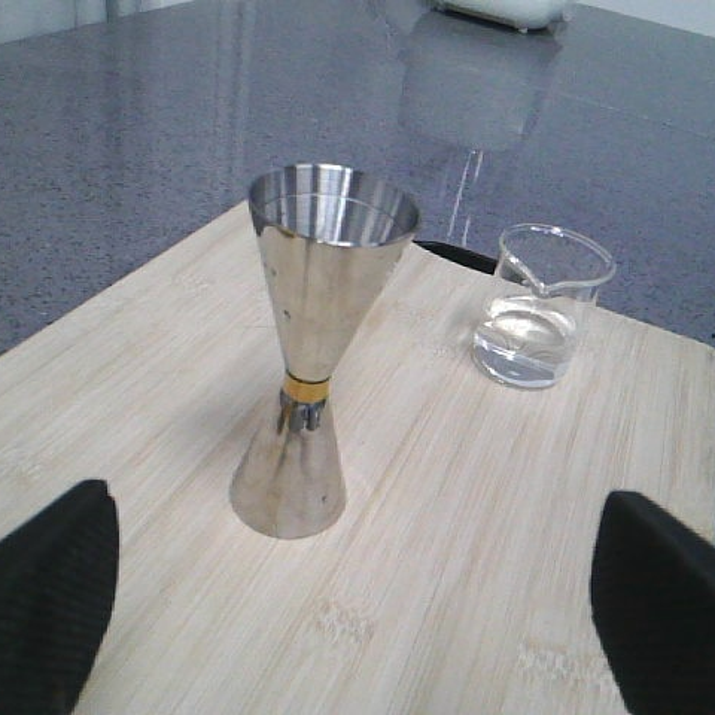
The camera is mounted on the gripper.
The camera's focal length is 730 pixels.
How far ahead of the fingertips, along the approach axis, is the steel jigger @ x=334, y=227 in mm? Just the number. 116
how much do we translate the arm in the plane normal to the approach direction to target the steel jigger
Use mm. 6 left / 24 up
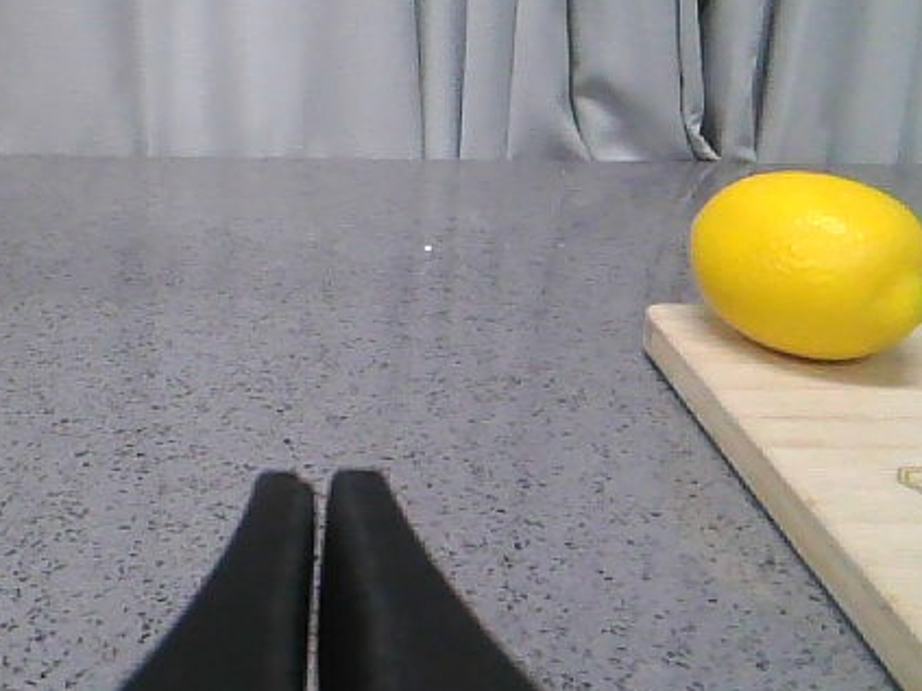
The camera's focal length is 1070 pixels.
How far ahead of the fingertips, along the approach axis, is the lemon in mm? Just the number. 236
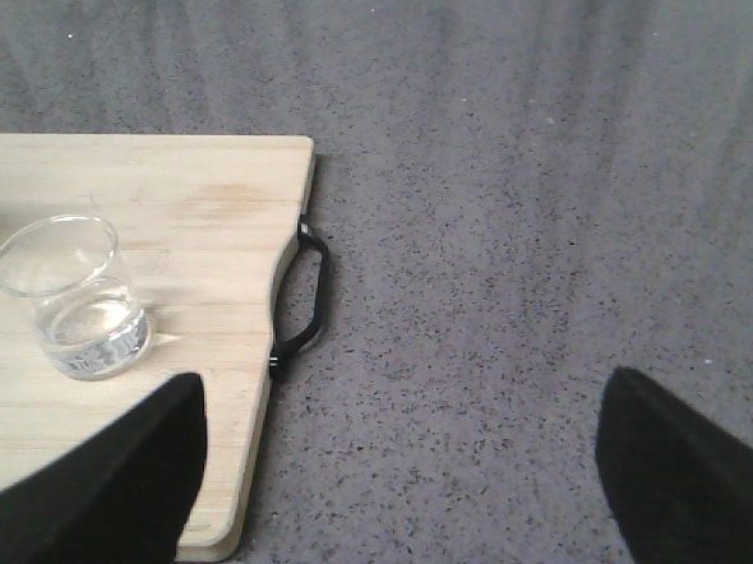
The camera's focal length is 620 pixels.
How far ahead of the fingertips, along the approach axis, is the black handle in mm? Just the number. 169
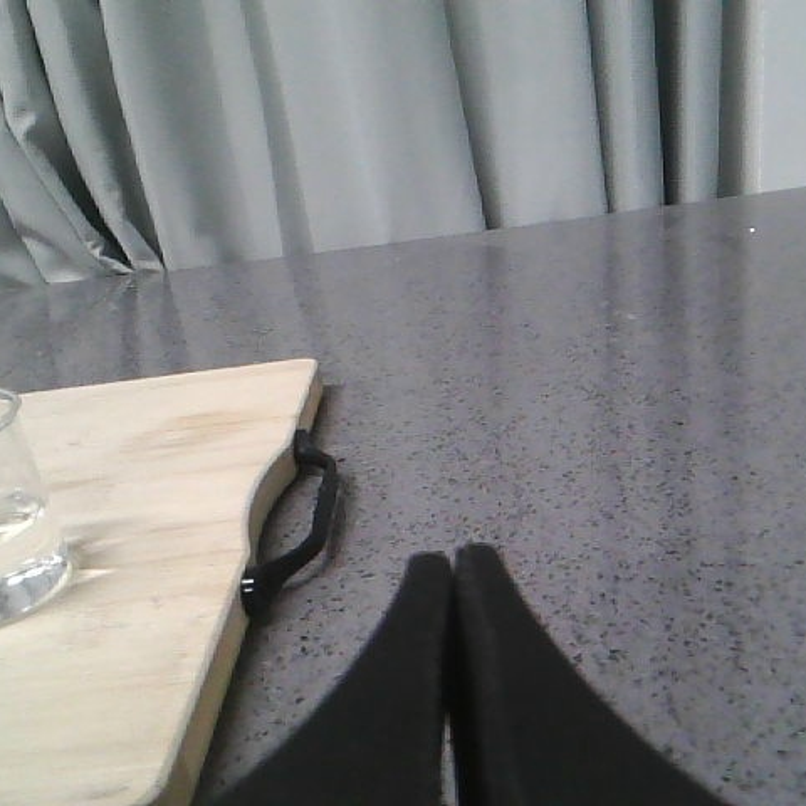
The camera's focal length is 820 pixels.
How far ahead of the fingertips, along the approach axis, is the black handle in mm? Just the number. 129
